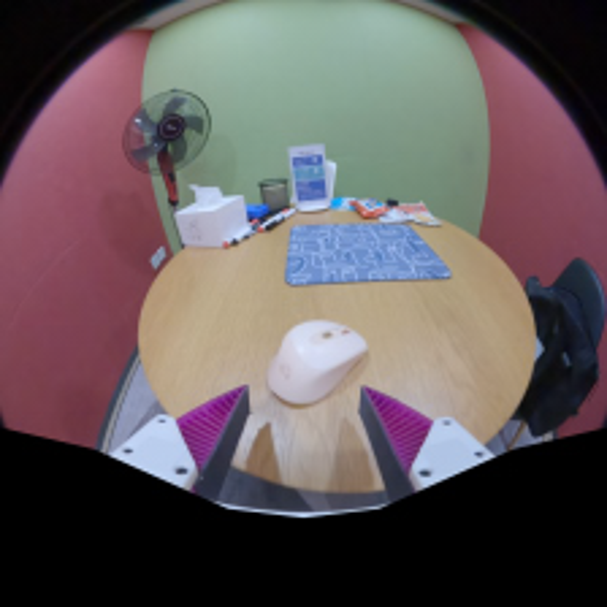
Suppose I mirror this picture across its vertical axis. Would the fan then appear on the left or right? Right.
Is there more horizontal room between the fan and the right edge of the photo than between it and the left edge? Yes.
If someone viewed this photo upside down, would the white mouse look higher than the fan to them? Yes.
